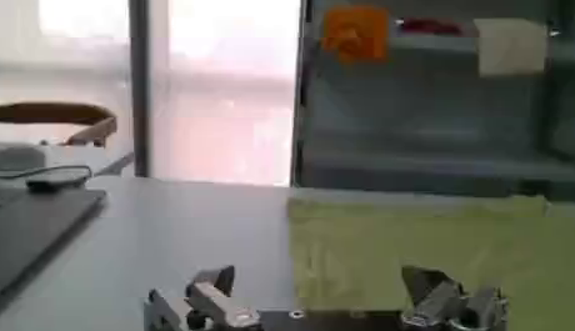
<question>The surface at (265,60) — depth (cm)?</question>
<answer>The depth is 174.7 centimeters.</answer>
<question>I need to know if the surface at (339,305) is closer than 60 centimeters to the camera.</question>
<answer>Yes</answer>
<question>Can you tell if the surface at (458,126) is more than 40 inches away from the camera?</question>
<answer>Yes</answer>
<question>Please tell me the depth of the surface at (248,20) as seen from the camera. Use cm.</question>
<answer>Around 171.4 centimeters.</answer>
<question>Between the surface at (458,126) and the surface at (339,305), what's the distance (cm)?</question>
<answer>I get 139.5 centimeters.</answer>
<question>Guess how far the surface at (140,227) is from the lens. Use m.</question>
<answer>0.505 meters, roughly.</answer>
